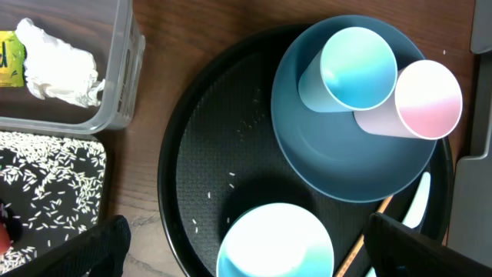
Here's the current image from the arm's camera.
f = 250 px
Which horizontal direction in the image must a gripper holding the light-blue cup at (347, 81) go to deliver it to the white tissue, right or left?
left
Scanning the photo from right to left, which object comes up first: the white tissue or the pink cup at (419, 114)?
the pink cup
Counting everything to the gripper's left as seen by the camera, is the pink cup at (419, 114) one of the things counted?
no
